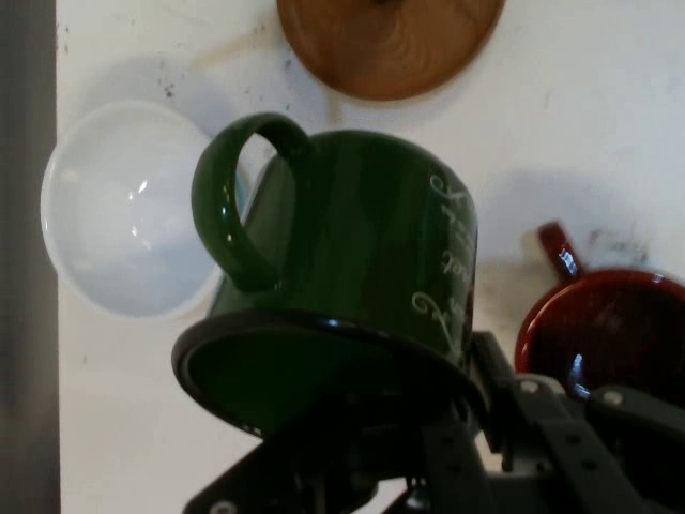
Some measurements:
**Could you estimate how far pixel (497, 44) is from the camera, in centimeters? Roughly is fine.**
41cm.

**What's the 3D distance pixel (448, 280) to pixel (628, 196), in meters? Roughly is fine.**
approx 0.28m

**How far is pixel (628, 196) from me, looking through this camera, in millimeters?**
It's roughly 386mm from the lens.

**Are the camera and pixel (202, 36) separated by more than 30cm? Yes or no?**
yes

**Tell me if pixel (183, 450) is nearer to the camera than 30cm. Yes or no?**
no

